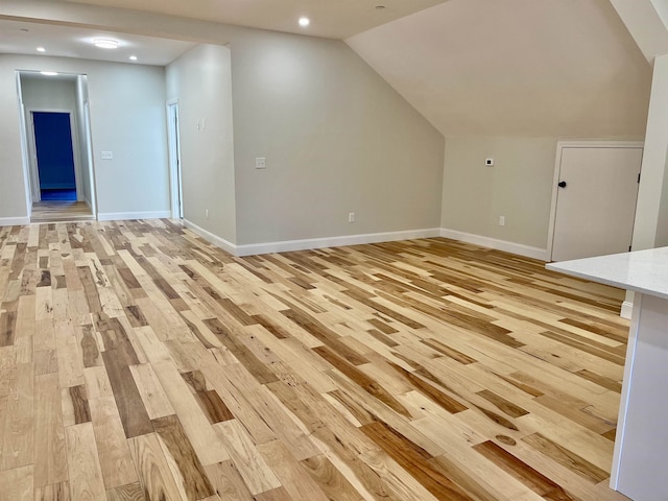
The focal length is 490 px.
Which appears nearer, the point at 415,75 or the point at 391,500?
the point at 391,500

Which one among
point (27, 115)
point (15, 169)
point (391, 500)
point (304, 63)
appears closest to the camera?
point (391, 500)

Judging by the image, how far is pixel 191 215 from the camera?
7.53 meters

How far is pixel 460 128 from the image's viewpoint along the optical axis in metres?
6.47

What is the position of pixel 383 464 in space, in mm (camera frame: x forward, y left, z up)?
(2021, -205, -887)

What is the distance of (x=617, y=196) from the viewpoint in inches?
194

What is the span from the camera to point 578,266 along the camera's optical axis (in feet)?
5.90

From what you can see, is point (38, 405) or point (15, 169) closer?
point (38, 405)

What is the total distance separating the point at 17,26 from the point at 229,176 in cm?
290

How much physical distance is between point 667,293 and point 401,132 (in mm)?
5360

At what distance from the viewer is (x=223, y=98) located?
18.5 ft

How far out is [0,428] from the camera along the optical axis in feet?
7.34

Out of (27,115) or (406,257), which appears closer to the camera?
(406,257)

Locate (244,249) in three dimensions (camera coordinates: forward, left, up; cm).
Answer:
(578, 106, 1)

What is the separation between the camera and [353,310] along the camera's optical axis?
12.9ft

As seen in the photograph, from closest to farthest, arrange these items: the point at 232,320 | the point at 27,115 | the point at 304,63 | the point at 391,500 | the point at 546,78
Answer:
the point at 391,500 < the point at 232,320 < the point at 546,78 < the point at 304,63 < the point at 27,115

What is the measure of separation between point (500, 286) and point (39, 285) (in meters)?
4.27

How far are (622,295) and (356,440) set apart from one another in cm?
335

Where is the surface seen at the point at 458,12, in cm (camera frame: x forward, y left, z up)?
(444, -113, 217)

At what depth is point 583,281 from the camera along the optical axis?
4840 millimetres

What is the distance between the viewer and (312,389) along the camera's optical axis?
264 cm

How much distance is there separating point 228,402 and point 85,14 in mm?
4057

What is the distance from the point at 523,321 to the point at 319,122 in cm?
351
